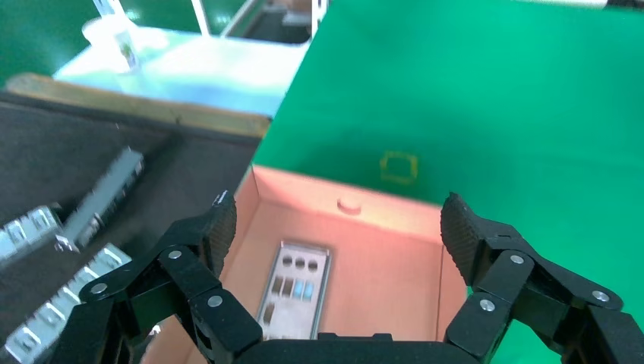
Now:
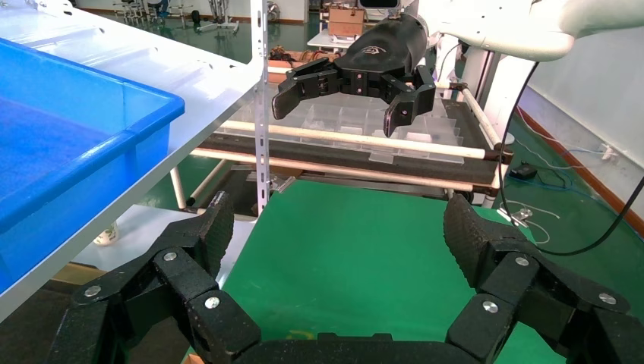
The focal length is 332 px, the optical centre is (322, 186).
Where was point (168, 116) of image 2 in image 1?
out of view
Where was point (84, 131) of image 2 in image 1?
out of view
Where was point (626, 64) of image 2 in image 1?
out of view
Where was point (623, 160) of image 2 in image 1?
out of view
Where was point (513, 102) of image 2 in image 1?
out of view
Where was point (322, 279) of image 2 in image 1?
[419, 92]
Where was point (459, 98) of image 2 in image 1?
out of view
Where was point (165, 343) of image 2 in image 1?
[220, 170]
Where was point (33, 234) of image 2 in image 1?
out of view
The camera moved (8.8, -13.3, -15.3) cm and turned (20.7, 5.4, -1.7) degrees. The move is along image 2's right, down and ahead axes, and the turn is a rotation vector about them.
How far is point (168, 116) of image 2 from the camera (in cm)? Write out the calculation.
In image 1: out of view, so can't triangulate
Depth by eye ≈ 35.2 cm
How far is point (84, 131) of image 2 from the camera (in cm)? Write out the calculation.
In image 1: out of view, so can't triangulate
Depth by eye ≈ 37.4 cm
